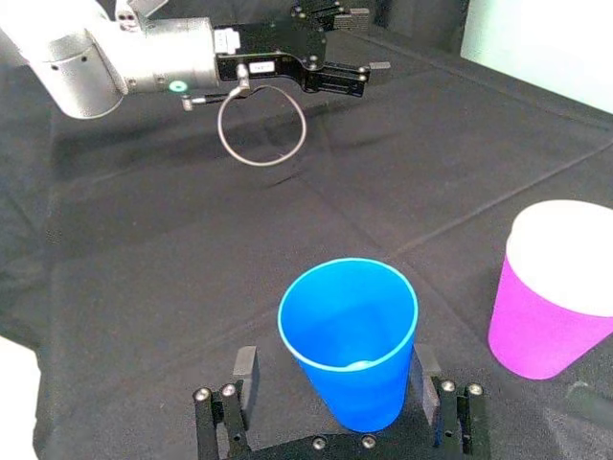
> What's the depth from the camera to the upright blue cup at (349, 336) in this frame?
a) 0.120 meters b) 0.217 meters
b)
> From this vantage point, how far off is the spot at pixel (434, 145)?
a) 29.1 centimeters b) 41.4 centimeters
b)
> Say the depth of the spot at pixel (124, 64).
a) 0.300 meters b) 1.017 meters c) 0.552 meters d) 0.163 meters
a)
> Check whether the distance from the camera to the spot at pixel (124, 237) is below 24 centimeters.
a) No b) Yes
a)
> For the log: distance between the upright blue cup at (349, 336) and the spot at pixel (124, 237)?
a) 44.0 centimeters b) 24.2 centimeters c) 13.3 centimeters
b)
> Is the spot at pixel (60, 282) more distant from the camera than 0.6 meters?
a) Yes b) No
b)
